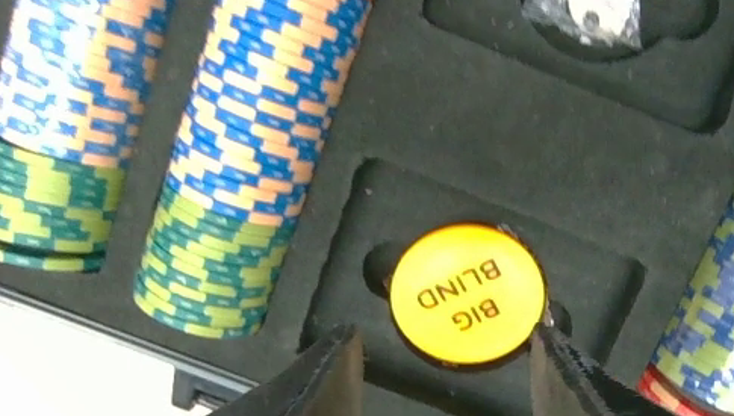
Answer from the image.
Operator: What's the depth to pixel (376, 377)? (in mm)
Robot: 209
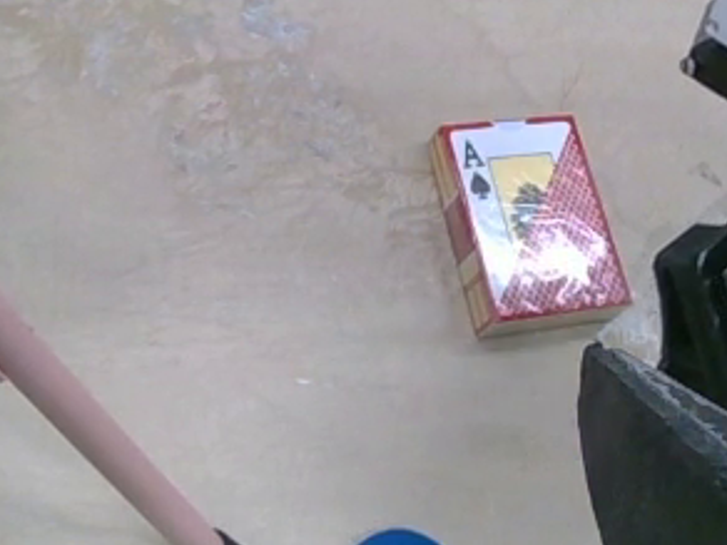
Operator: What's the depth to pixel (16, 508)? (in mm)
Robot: 383
